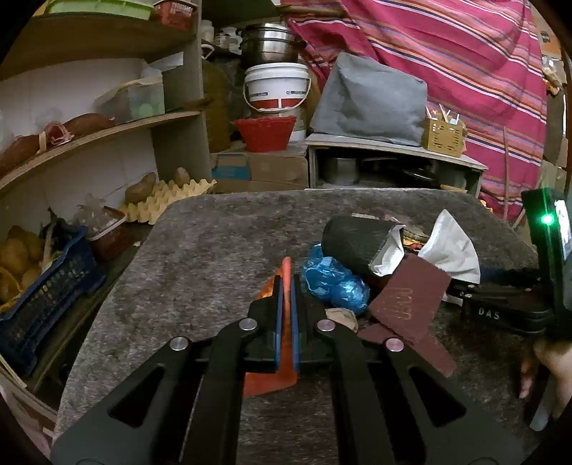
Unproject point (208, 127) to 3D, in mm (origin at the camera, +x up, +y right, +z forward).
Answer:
(355, -275, 688)

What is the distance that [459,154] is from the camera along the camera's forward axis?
2.060 feet

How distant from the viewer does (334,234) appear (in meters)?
0.211

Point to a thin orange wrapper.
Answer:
(272, 376)

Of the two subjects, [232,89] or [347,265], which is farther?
[232,89]

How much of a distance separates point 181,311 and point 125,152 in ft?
2.284

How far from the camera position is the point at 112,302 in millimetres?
197

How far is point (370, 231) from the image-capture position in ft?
0.613

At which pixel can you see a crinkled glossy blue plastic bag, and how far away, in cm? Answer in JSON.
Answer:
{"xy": [334, 283], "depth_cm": 19.0}

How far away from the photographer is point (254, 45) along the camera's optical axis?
0.709 m

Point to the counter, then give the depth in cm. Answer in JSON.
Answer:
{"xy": [215, 250], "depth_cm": 28.7}

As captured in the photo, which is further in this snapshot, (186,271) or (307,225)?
(307,225)

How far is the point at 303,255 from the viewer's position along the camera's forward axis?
276 millimetres

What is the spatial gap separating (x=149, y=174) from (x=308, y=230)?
2.190 feet

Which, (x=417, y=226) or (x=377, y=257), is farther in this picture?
(x=417, y=226)

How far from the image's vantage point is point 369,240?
0.180 metres

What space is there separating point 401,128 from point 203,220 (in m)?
0.771

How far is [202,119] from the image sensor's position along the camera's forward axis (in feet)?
2.077

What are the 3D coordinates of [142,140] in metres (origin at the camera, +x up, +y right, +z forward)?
(0.331, -0.544, 0.657)

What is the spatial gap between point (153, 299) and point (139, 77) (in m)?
0.782
